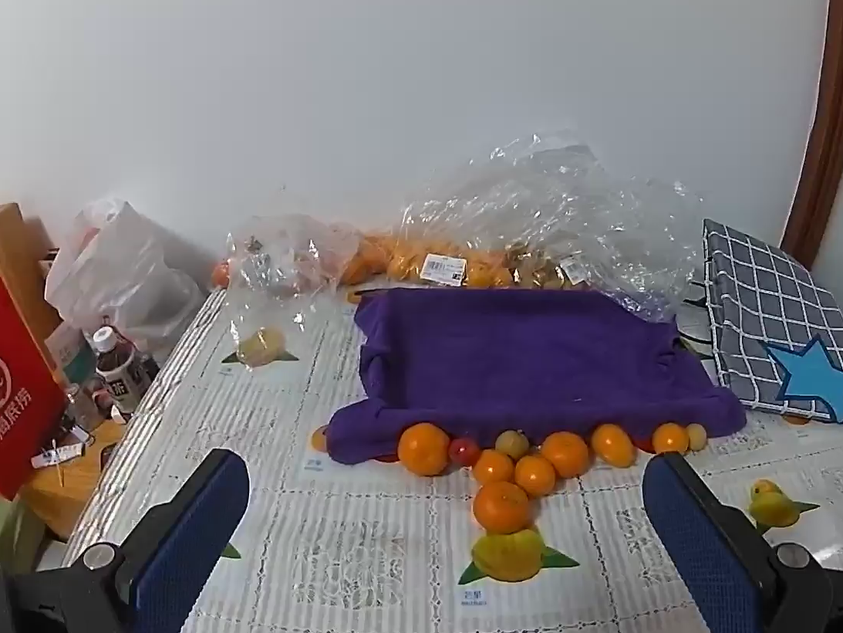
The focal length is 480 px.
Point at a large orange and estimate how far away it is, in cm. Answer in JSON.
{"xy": [422, 446], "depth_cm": 35.9}
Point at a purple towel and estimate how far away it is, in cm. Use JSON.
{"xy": [477, 363], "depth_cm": 49.2}
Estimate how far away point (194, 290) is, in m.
0.683
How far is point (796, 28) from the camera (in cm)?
49.5
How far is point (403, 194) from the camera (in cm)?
67.9
